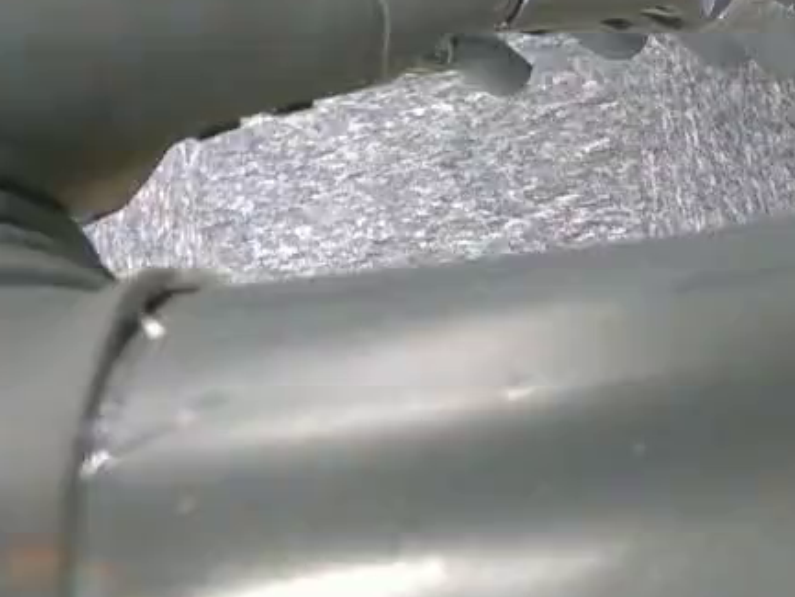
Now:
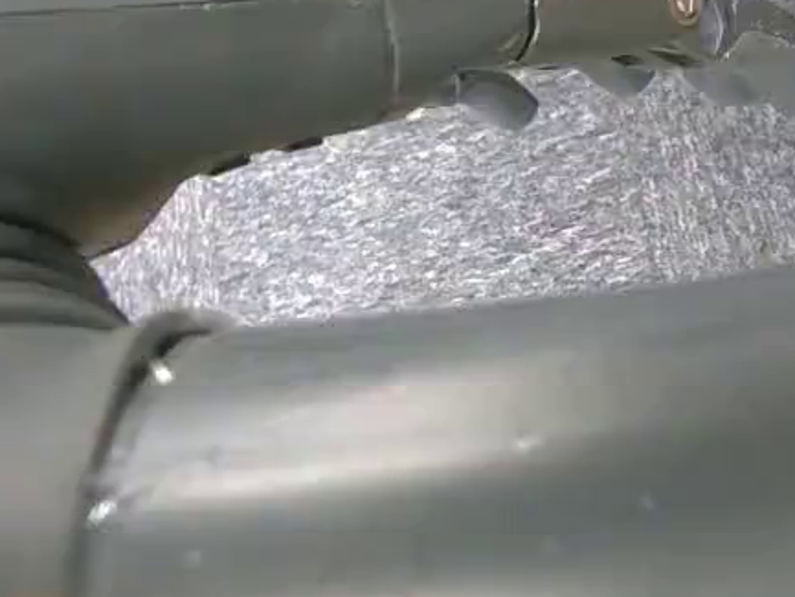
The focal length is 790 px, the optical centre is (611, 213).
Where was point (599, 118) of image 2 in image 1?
[601, 86]
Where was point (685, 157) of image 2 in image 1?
[687, 131]
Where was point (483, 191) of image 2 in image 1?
[479, 153]
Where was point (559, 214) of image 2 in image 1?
[555, 180]
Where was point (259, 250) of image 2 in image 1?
[245, 199]
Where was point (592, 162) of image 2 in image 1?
[591, 131]
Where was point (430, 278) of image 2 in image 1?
[420, 237]
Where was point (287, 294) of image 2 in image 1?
[271, 245]
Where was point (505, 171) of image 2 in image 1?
[502, 134]
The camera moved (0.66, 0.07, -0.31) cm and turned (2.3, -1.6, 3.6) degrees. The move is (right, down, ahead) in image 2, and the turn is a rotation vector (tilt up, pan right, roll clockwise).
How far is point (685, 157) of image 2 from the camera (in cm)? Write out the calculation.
Same point in image 1: (687, 131)
Lens distortion: small
Without the rotation = (687, 131) rotated by (-2.3, 1.6, -3.6) degrees = (705, 157)
Parallax in x = 705 − 685 = 20 px
Pixels from centre = 705 − 611 = 94 px
Depth = (focal length × move right − pixels from centre × move ahead) ÷ parallax = (790 × 0.66 − 94 × (-0.31)) ÷ 20 = (521.4 − (-29.14)) ÷ 20 = 550.54 ÷ 20 = 27.5 cm
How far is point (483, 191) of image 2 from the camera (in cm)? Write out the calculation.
Same point in image 1: (479, 153)
Lens distortion: small
Without the rotation = (479, 153) rotated by (-2.3, 1.6, -3.6) degrees = (499, 193)
Parallax in x = 499 − 483 = 16 px
Pixels from centre = 499 − 611 = -112 px
Depth = (focal length × move right − pixels from centre × move ahead) ÷ parallax = (790 × 0.66 − (-112) × (-0.31)) ÷ 16 = (521.4 − 34.72) ÷ 16 = 486.68 ÷ 16 = 30.4 cm
